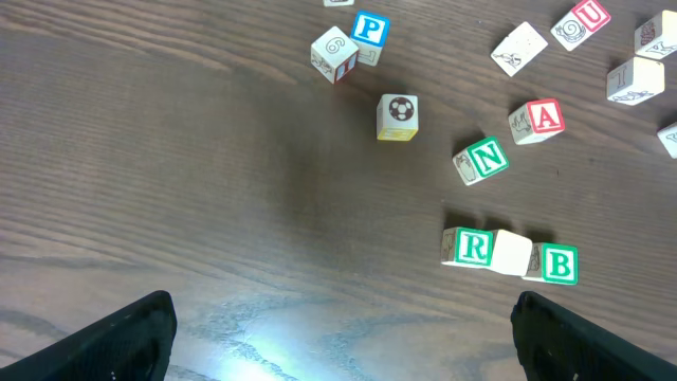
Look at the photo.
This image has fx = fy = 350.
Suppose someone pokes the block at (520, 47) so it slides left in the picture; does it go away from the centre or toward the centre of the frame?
toward the centre
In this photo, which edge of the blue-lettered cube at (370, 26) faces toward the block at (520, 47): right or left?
right
